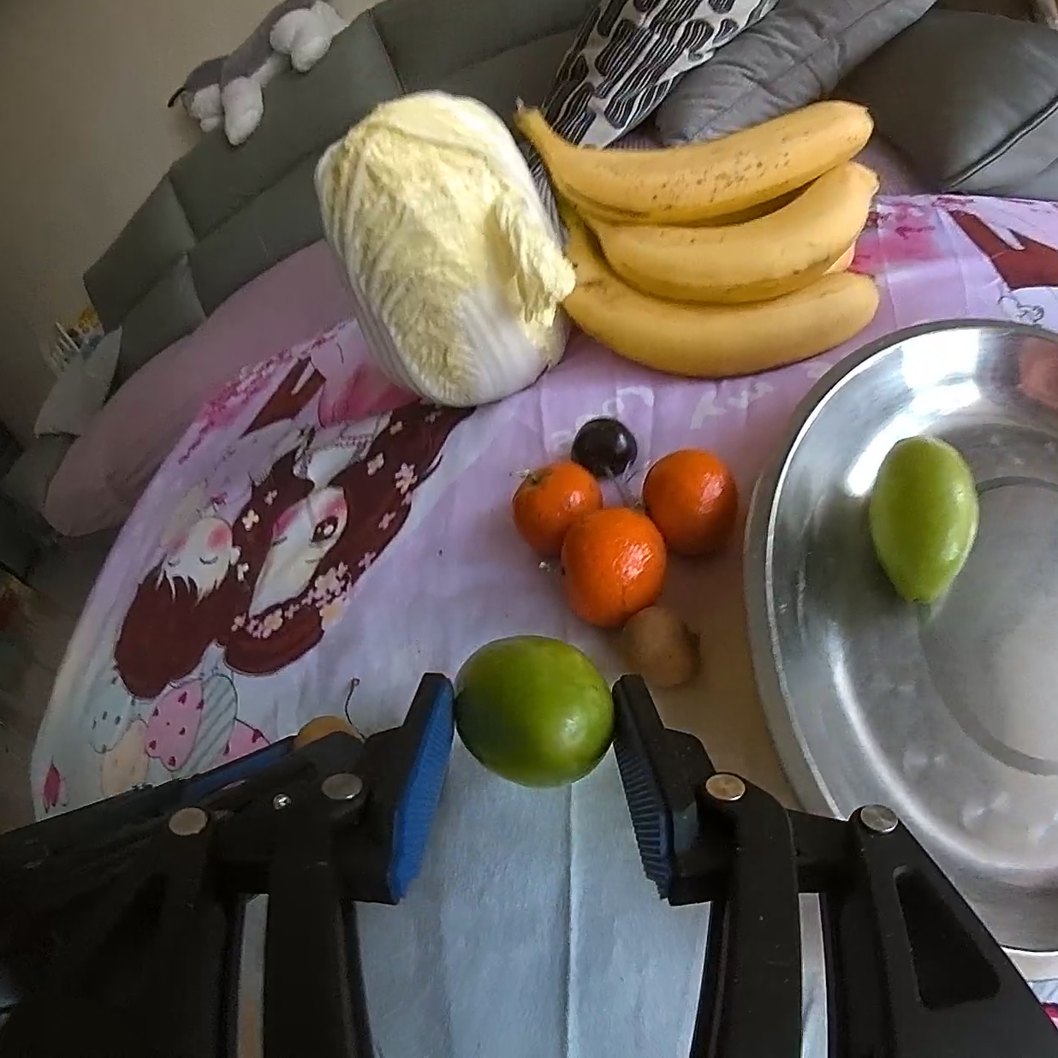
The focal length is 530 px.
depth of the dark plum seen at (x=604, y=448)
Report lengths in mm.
217 mm.
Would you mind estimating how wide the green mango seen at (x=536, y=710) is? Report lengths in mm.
35 mm.
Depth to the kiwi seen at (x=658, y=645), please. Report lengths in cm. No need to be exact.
16 cm.
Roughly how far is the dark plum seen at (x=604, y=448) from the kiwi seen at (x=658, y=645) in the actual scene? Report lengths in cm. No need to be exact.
9 cm.
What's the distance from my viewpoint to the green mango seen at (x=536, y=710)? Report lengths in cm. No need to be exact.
10 cm.
